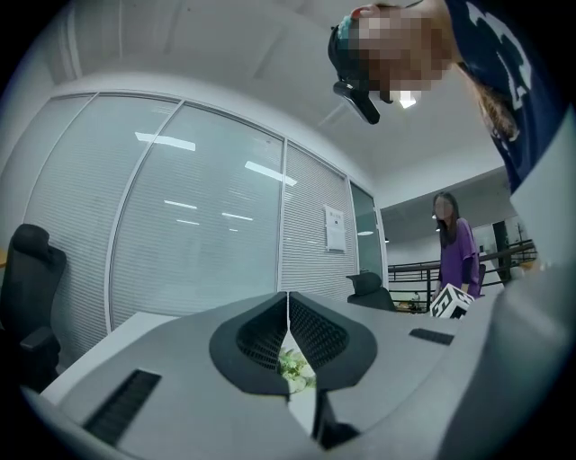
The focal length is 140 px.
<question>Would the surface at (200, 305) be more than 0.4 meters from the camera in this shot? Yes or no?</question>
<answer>yes</answer>
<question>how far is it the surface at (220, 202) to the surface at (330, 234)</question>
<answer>Somewhere around 1.07 meters.</answer>
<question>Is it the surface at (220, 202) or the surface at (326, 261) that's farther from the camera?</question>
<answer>Farther: the surface at (326, 261)</answer>
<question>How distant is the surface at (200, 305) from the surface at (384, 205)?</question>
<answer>Straight line: 3.03 meters.</answer>
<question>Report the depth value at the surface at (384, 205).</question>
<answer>Roughly 2.29 meters from the viewpoint.</answer>
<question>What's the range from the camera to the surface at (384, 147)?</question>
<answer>The depth is 2.41 meters.</answer>
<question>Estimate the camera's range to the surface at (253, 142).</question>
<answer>The camera is 1.12 meters from the surface at (253, 142).</answer>
